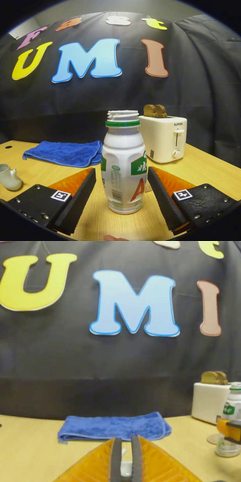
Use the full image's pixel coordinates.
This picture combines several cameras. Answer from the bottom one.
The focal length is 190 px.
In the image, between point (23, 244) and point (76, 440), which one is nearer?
point (76, 440)

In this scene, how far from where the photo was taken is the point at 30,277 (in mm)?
685

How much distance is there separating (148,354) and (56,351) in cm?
36.2

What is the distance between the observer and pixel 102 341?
0.716m

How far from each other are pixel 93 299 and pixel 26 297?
0.949 ft

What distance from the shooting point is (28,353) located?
2.177 feet

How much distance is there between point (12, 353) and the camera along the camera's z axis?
650 mm

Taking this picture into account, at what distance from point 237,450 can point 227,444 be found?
0.127 ft

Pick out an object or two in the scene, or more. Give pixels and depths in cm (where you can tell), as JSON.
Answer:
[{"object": "pale disc", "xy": [212, 439], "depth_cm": 47.1}, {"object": "teapot lid", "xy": [126, 469]}]

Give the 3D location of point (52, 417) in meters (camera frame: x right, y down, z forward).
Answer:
(-0.272, 0.258, 0.688)

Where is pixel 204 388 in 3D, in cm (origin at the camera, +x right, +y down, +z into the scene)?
(32.5, 12.1, 66.7)

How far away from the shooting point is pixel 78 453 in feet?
1.393

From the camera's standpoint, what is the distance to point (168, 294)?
781mm

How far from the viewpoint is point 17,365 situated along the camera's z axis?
65.3cm

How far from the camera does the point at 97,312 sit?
0.723 meters

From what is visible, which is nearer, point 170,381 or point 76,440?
point 76,440

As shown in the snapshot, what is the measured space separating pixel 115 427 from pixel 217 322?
28.47 inches
